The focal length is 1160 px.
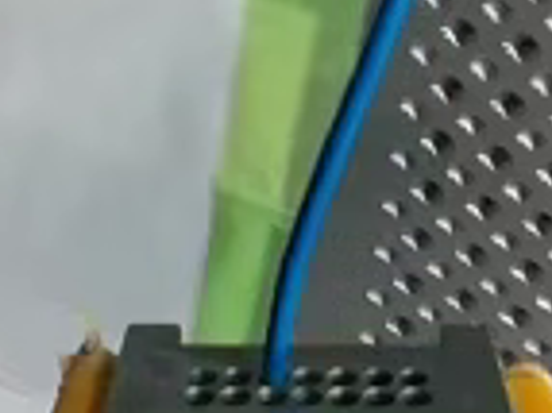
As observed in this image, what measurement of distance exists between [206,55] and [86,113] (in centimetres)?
6.4

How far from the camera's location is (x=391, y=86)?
1.266 ft

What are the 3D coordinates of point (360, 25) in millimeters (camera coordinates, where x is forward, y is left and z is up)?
(379, -28, 59)

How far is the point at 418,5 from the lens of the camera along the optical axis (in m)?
0.368

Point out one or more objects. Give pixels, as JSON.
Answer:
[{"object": "blue cable", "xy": [376, 67]}, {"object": "dark connector", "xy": [310, 407]}]

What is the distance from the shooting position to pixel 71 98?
448 millimetres

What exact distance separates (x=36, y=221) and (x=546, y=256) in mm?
217

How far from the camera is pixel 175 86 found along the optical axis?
42.3 cm

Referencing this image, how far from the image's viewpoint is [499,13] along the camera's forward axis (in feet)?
1.189

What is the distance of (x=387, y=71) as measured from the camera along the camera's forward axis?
0.384 metres

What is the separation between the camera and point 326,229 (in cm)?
42.4

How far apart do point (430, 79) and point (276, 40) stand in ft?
0.180

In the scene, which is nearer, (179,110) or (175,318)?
(179,110)

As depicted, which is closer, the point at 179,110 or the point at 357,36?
the point at 357,36

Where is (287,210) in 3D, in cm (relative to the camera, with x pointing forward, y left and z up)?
(42.8, -0.4, -0.1)

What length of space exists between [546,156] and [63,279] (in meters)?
0.224

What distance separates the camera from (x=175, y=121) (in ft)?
1.413
